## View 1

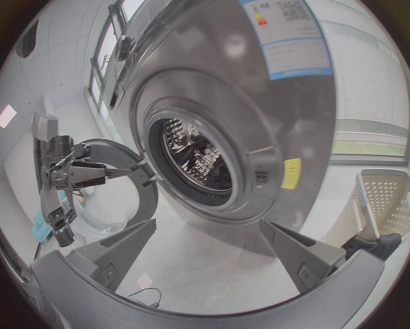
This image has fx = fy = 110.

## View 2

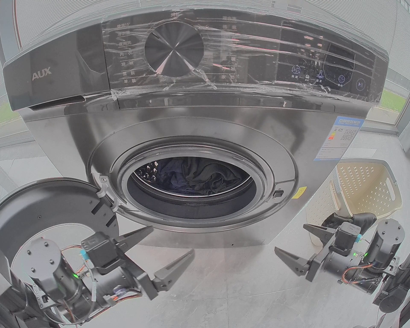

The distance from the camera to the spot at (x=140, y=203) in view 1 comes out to 408 millimetres.
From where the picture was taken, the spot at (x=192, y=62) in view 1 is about 112 millimetres away.
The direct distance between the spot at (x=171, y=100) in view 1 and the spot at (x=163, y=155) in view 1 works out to 257 millimetres.
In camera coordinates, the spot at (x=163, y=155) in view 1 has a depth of 399 millimetres.
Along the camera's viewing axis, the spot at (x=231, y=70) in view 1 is 99 millimetres out.
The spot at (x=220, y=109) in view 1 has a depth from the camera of 142 millimetres.
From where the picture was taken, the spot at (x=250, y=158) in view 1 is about 164 millimetres away.
